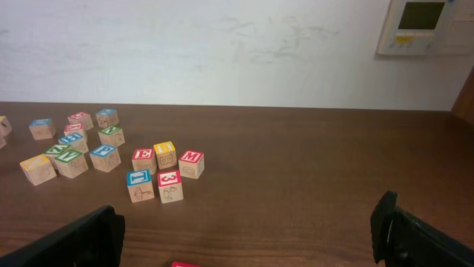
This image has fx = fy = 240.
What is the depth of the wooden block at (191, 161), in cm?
37.8
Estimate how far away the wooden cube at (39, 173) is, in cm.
35.6
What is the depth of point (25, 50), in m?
0.569
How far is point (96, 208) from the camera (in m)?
0.320
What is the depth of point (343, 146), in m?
0.466
